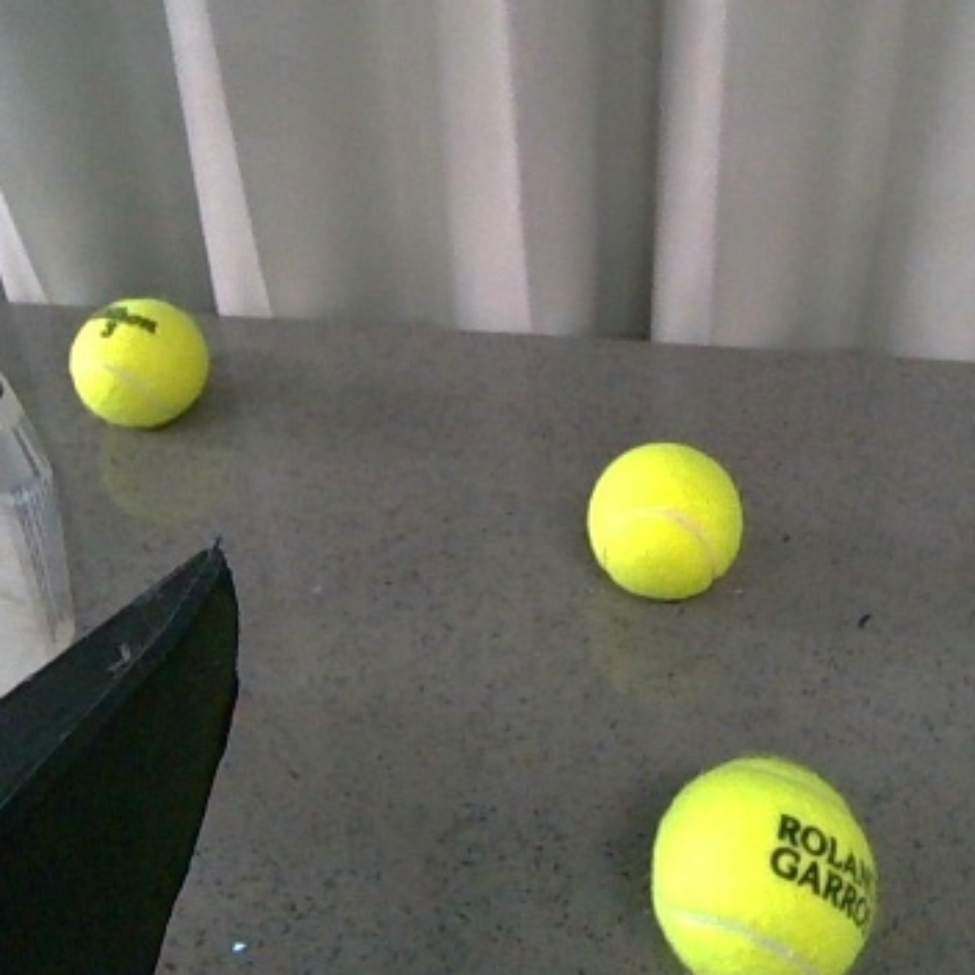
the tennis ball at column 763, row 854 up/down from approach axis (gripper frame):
Down: 0.209 meters.
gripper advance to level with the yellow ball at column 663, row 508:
0.286 meters.
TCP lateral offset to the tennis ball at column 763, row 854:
Right: 0.041 meters.
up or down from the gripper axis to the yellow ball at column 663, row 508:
Down.
